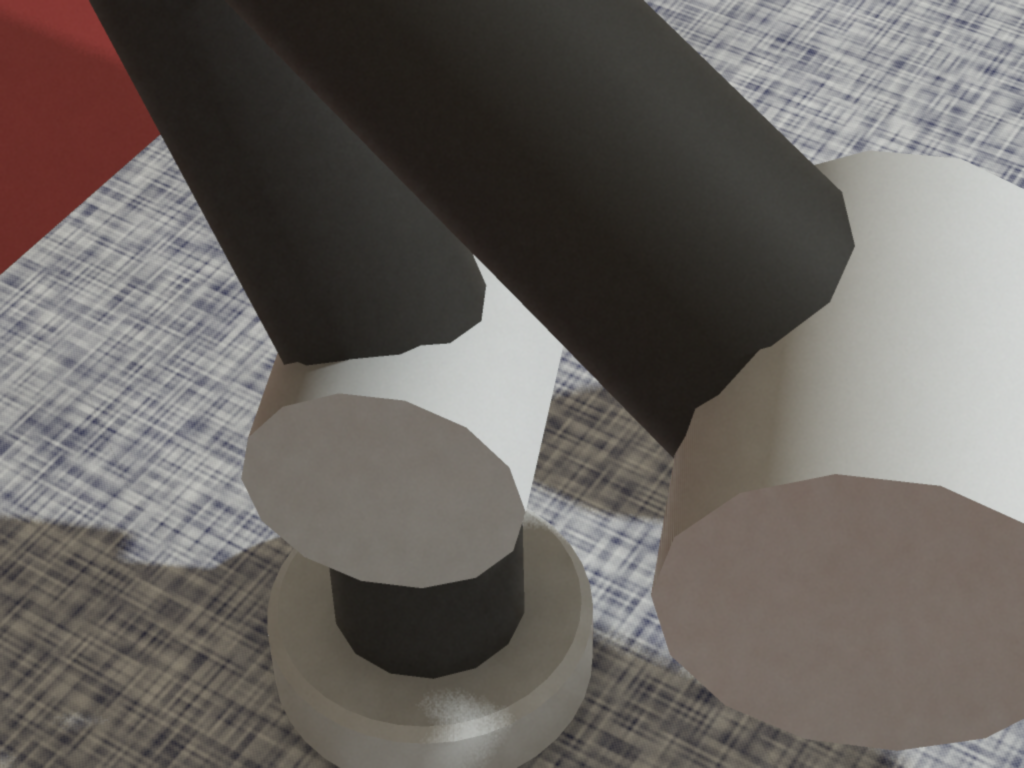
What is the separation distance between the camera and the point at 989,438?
0.427 meters

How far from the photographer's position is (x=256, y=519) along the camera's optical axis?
85.3 cm

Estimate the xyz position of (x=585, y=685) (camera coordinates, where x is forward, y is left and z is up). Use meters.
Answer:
(0.786, -0.026, -0.105)

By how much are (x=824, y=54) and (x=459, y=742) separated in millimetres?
435

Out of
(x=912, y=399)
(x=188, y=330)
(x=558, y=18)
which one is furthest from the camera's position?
(x=188, y=330)

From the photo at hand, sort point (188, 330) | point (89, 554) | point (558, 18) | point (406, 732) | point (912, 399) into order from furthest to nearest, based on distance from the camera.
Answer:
point (188, 330)
point (89, 554)
point (406, 732)
point (558, 18)
point (912, 399)

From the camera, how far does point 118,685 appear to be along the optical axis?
800mm

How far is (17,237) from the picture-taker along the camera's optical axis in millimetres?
1866

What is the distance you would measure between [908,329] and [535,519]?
0.374 metres

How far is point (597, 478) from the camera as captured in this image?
864 mm

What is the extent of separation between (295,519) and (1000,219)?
28.3 centimetres

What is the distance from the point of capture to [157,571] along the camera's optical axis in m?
0.836

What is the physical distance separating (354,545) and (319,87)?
224 mm

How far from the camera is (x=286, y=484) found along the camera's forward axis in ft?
2.211

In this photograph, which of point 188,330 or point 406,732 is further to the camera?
point 188,330

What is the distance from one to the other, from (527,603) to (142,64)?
0.268 meters

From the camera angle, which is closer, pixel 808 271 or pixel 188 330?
pixel 808 271

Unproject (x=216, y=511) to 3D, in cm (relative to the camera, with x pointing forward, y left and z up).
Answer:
(85.6, 11.2, -4.9)

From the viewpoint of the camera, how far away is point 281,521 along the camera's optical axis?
687mm

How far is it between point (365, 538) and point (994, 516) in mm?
301

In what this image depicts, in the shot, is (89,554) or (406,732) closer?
(406,732)

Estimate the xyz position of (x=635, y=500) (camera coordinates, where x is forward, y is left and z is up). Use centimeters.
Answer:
(85.6, -4.7, -4.4)

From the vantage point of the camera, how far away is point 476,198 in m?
0.475
